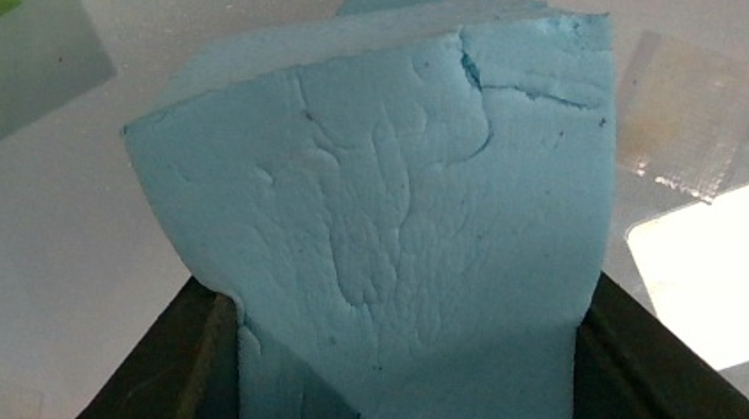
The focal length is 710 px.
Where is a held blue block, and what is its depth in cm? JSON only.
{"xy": [402, 225], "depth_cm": 8.2}
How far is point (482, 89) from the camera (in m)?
0.078
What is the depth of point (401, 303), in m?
0.083
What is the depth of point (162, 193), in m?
0.083
